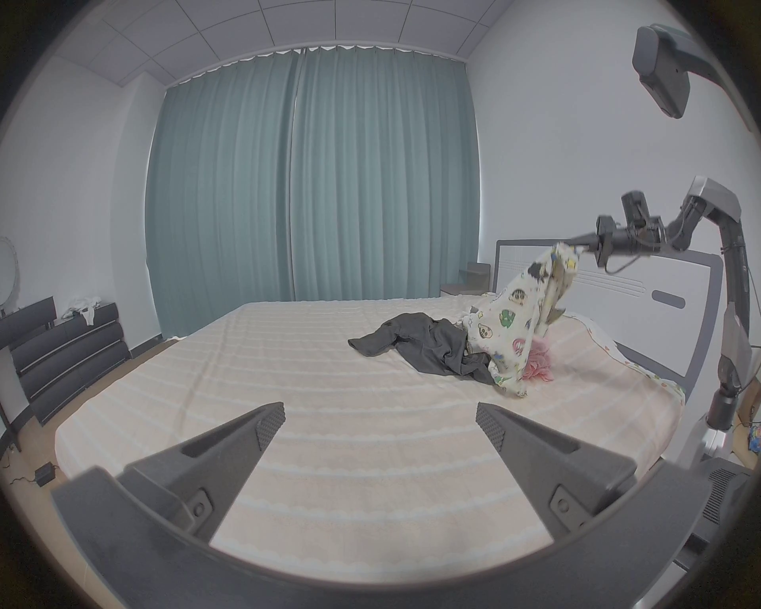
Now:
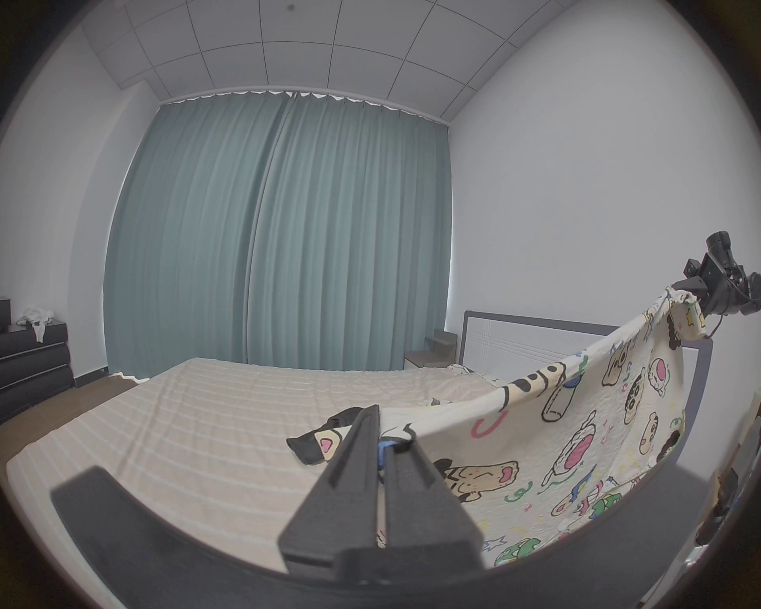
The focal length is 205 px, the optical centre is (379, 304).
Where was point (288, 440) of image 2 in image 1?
[350, 341]
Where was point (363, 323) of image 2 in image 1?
[400, 257]
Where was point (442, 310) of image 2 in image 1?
[475, 242]
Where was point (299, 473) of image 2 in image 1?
[363, 361]
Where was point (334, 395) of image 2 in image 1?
[382, 314]
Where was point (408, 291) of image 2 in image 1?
[440, 225]
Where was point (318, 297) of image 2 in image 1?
[356, 236]
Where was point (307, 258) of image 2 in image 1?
[342, 200]
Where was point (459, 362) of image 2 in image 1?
[493, 290]
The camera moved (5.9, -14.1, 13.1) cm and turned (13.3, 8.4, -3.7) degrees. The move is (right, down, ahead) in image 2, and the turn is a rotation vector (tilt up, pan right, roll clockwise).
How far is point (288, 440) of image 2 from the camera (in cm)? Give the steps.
Same point in image 1: (350, 341)
Lens distortion: too large to triangulate
Depth ≈ 53.9 cm
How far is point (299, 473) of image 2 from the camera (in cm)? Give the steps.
Same point in image 1: (363, 361)
Lens distortion: too large to triangulate
Depth ≈ 43.8 cm
